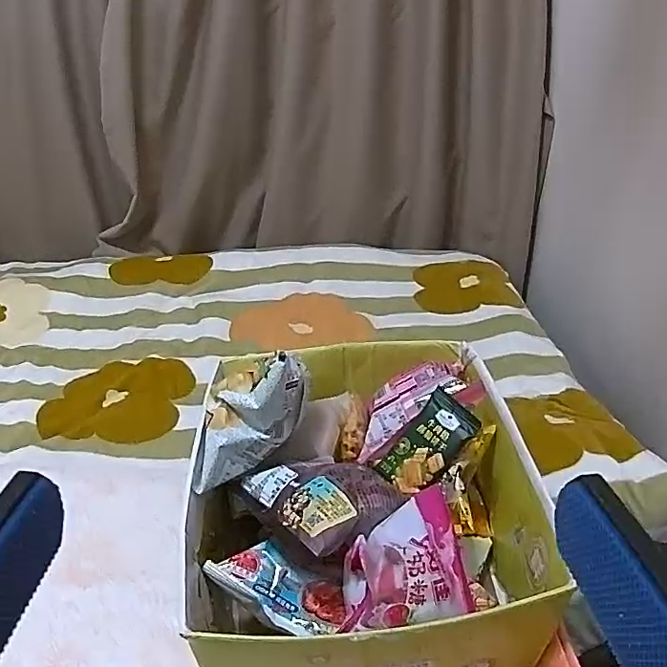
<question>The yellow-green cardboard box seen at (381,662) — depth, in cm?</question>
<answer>31.5</answer>
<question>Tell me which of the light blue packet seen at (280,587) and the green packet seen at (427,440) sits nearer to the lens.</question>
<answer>light blue packet</answer>
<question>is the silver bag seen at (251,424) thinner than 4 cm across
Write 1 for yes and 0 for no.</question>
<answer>0</answer>
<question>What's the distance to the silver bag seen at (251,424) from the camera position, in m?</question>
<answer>0.416</answer>
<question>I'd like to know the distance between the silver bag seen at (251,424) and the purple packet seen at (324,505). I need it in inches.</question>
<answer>3.2</answer>
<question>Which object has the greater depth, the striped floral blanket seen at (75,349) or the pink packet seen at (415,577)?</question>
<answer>striped floral blanket</answer>
